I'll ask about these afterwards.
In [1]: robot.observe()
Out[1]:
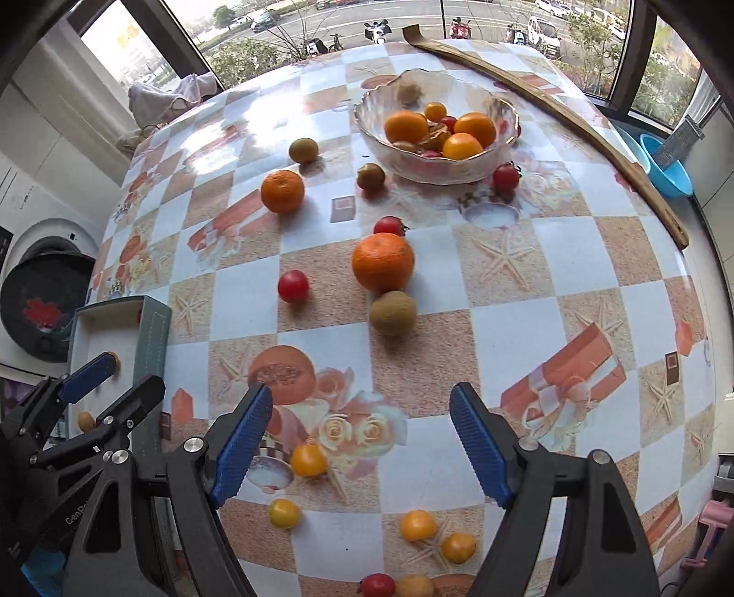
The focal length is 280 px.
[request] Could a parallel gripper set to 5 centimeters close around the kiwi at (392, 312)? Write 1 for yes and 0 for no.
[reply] 1
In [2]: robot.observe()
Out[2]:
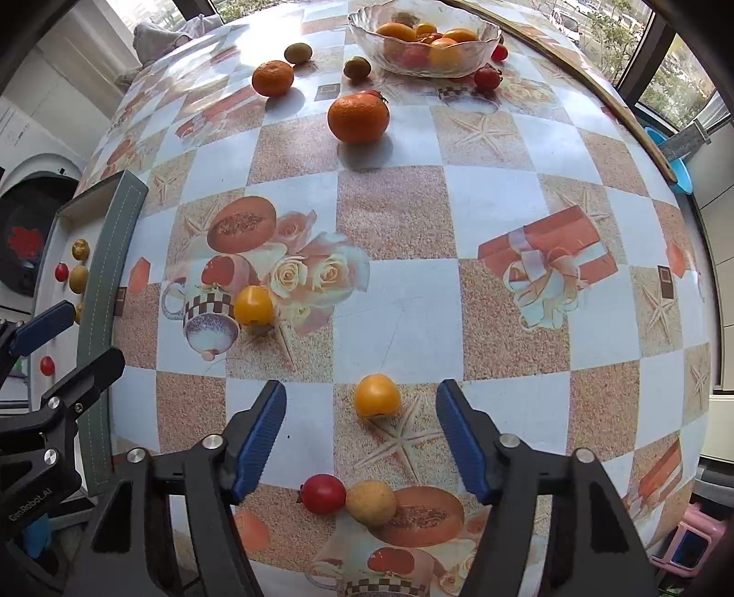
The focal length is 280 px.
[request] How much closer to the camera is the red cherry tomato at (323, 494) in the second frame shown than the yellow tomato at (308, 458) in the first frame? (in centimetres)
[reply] 3.7
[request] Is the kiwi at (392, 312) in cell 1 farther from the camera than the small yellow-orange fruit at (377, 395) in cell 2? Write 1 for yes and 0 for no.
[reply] 1
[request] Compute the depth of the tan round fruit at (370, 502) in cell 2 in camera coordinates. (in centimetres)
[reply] 10.9
